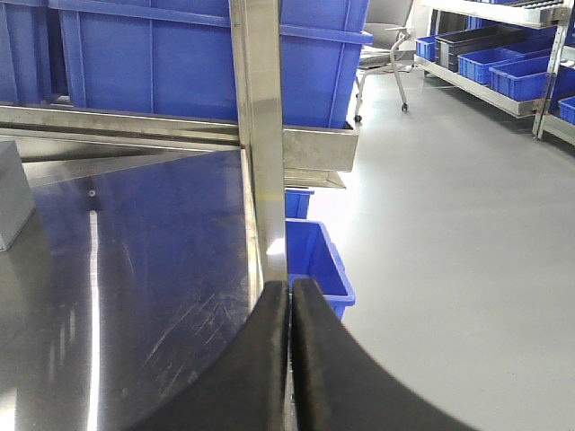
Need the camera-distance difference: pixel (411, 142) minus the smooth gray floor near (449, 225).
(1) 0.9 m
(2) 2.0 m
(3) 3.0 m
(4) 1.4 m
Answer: 1
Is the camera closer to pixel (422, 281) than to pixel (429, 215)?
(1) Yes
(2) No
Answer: 1
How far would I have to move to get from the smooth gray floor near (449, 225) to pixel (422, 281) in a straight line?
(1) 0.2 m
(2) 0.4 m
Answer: 2
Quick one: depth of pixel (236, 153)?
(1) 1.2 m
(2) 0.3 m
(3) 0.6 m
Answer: 3
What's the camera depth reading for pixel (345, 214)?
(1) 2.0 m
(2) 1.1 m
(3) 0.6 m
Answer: 1
